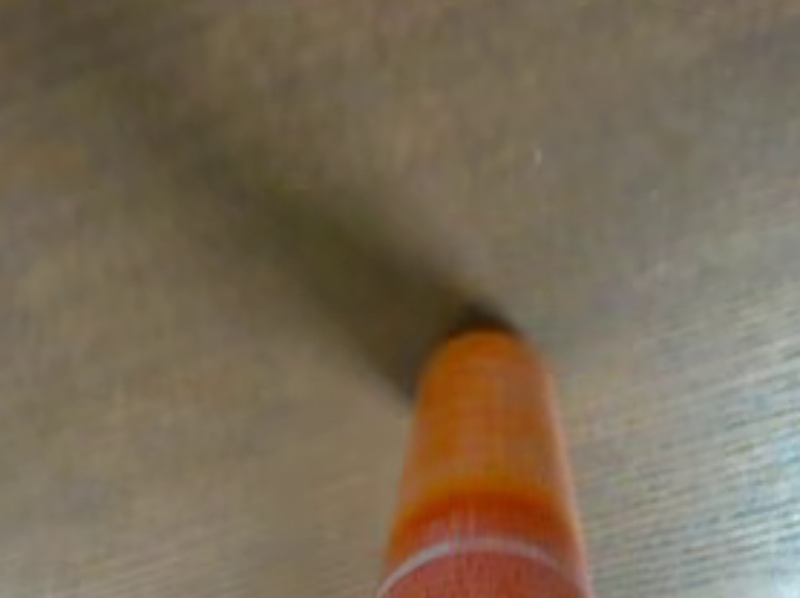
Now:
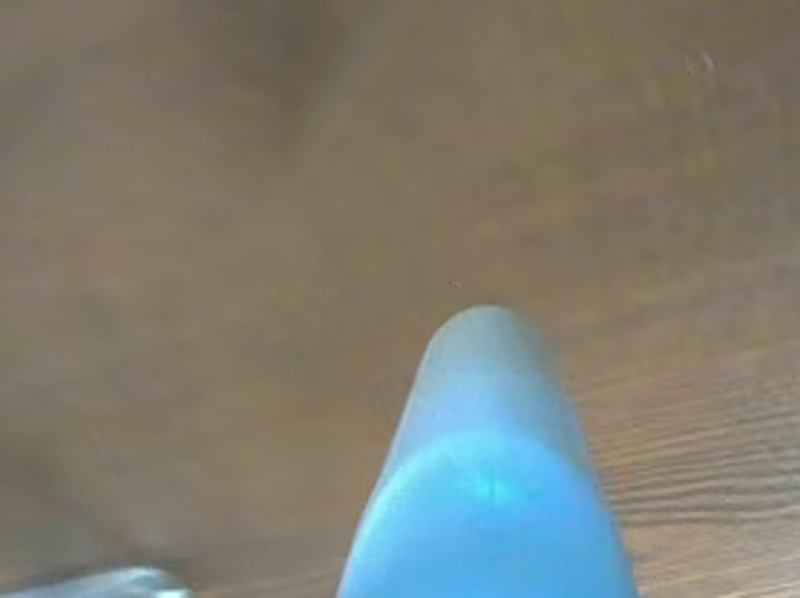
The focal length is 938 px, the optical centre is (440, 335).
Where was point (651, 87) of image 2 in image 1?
out of view
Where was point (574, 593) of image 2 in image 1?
moved
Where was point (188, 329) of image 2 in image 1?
[42, 289]
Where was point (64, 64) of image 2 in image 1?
out of view
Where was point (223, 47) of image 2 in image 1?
out of view
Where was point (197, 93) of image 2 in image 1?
out of view
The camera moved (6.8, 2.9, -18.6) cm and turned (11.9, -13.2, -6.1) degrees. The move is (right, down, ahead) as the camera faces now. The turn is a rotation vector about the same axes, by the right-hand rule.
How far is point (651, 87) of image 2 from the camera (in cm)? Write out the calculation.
Match in image 1: out of view, so can't triangulate
Depth ≈ 33.8 cm
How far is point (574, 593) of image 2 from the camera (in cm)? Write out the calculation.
Match in image 1: it moved, so can't triangulate
Depth ≈ 9.1 cm
